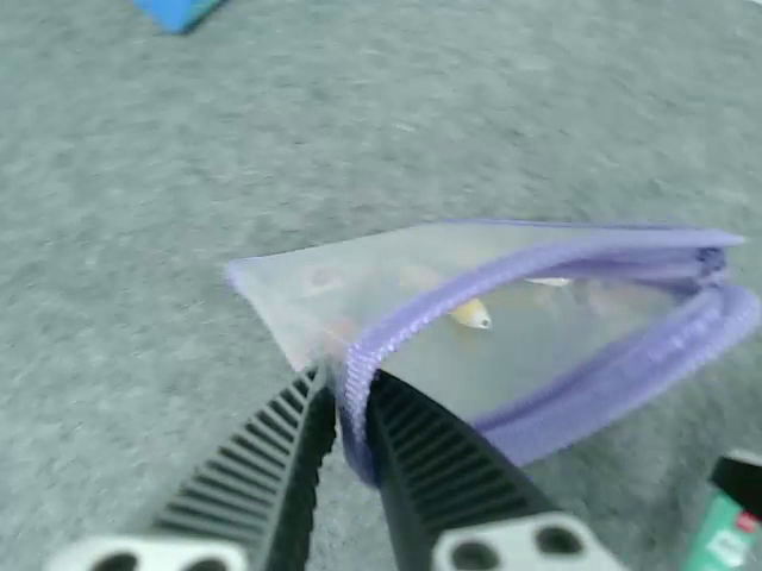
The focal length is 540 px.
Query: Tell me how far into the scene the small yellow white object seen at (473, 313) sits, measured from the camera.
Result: 28.1 cm.
